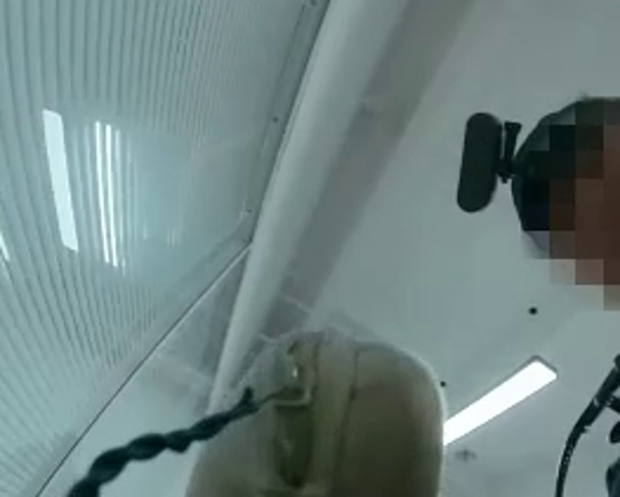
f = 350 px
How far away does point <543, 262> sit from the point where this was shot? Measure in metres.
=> 2.26
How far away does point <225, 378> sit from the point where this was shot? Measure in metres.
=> 2.65
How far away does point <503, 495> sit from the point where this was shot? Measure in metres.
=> 2.92
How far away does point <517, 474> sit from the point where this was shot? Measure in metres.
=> 2.95
